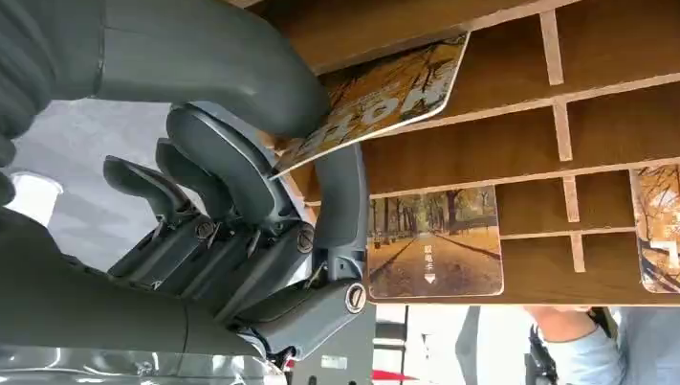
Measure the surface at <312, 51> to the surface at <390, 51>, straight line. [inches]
1.1 in

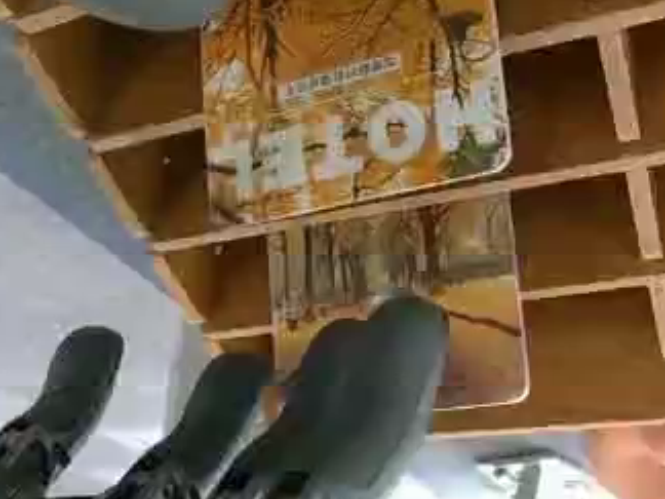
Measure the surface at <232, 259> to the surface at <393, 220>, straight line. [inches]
1.8 in

